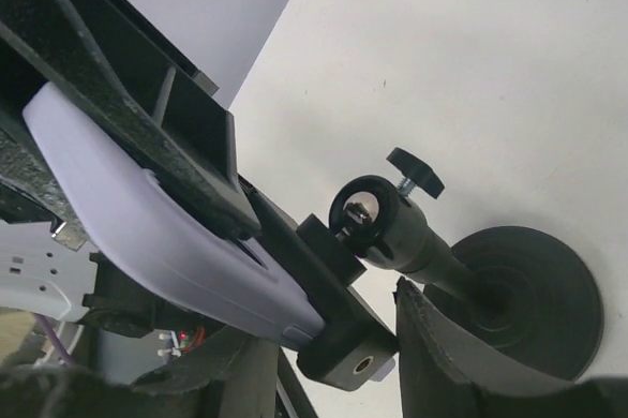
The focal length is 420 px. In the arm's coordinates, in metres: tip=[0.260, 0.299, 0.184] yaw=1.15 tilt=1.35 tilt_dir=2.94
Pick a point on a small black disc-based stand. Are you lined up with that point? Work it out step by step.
Small black disc-based stand: pixel (543, 316)
Going straight down, the gripper lands at: (525, 339)
Error right in the picture: about 0.014 m
Error up in the picture: about 0.013 m
Picture right, in the arm's axes = (cos(yaw), sin(yaw)) = (cos(1.15), sin(1.15)) = (0.408, 0.913)
Picture up, in the arm's axes = (-sin(yaw), cos(yaw)) = (-0.913, 0.408)
Move = error right * picture right + error up * picture up = 0.014 * (0.408, 0.913) + 0.013 * (-0.913, 0.408) = (-0.006, 0.018) m
Goal = tip + move = (0.260, 0.299) + (-0.006, 0.018) = (0.254, 0.317) m
Length of the move = sqrt((-0.006)^2 + 0.018^2) = 0.019 m
Lined up (within 0.02 m)? 0.019 < 0.02, so yes
